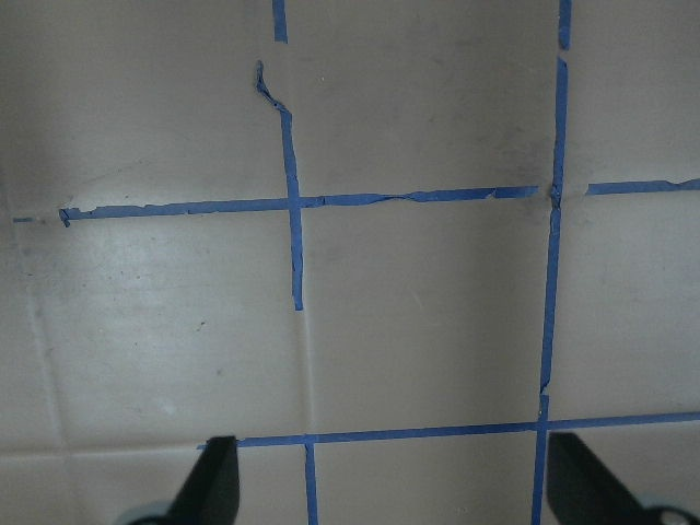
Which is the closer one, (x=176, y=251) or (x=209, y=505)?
(x=209, y=505)

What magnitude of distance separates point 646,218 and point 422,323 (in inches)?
8.99

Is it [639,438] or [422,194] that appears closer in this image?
[422,194]

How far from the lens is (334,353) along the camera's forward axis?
0.488 m

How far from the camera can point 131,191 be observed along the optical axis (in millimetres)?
445

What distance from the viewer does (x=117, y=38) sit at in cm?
41.5

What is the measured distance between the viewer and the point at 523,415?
0.511 metres

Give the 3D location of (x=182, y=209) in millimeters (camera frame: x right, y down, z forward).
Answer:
(-156, -44, 451)

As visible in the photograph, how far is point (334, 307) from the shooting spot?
18.79 inches

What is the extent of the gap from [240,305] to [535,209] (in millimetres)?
287

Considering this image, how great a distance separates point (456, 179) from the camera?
452mm

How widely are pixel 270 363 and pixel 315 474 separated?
0.131 metres

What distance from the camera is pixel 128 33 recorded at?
1.360ft

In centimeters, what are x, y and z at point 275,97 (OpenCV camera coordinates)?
(-6.9, -13.7, 43.0)

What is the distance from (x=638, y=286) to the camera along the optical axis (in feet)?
1.580

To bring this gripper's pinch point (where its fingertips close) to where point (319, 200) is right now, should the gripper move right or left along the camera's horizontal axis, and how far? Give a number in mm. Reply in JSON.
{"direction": "left", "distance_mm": 44}

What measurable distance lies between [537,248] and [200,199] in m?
0.310

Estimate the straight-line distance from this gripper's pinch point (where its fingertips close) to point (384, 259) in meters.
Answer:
0.314

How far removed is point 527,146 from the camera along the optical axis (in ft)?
1.466

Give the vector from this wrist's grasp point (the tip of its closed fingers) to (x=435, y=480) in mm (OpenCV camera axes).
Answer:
(72, 171, 366)

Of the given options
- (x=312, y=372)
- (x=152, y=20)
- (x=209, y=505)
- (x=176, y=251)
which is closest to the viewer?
(x=209, y=505)

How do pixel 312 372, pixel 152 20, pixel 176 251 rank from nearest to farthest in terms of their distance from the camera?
pixel 152 20
pixel 176 251
pixel 312 372

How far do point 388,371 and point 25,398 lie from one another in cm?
35.5

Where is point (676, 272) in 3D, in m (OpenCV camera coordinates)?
(0.304, 0.013, 0.480)

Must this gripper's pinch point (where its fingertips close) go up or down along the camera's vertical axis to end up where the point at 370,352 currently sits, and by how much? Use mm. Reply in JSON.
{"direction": "down", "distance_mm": 31}

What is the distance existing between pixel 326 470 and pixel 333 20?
1.402ft

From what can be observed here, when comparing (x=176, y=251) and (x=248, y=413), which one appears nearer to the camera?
(x=176, y=251)
